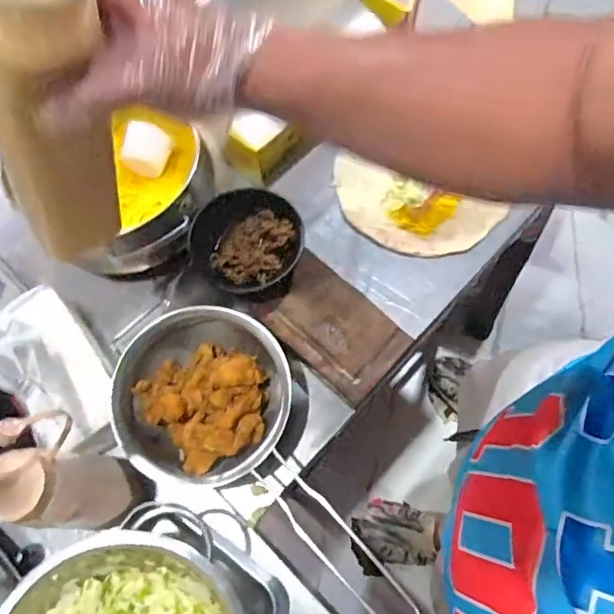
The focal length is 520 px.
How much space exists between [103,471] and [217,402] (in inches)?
6.05

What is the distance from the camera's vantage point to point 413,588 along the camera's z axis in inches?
50.06

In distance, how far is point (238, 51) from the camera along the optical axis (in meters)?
0.337

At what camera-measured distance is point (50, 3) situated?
257 millimetres

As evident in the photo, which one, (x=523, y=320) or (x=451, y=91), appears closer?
(x=451, y=91)

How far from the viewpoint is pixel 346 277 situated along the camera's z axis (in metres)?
0.703

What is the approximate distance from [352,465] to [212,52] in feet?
4.168

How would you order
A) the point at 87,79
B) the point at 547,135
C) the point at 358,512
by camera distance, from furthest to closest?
the point at 358,512, the point at 547,135, the point at 87,79

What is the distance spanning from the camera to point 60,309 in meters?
0.670

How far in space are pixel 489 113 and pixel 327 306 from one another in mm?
357

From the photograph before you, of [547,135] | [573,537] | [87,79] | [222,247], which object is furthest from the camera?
[222,247]

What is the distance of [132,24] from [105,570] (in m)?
0.502

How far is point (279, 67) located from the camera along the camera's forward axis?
13.74 inches

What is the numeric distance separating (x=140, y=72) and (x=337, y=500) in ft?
4.183

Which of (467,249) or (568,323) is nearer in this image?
(467,249)

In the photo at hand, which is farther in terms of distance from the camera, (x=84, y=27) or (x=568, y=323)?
(x=568, y=323)

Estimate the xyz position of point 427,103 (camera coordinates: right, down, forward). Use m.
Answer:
(0.087, -0.147, 0.378)

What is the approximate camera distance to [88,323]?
0.715 meters

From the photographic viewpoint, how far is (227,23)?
0.335 m

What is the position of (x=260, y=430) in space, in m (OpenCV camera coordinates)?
(-0.052, 0.140, 0.591)

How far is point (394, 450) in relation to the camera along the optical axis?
1455 mm

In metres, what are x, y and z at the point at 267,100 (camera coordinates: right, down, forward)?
(-0.027, -0.143, 0.363)

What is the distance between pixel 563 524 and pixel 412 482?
116.9 cm
